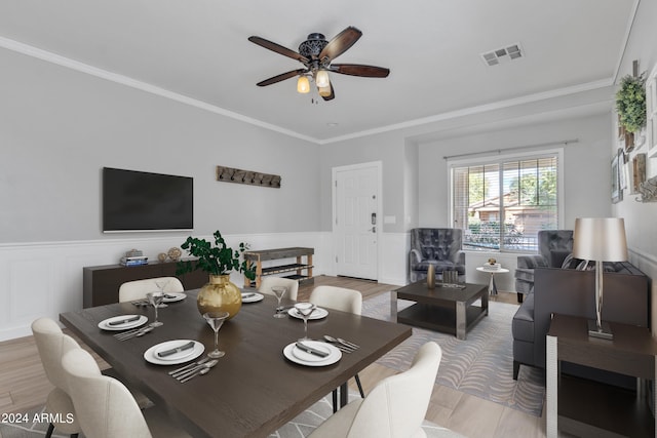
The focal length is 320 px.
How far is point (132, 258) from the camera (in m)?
3.609
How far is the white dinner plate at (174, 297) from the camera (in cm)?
195.2
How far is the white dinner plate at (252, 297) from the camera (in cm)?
195.1
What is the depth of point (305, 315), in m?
1.364
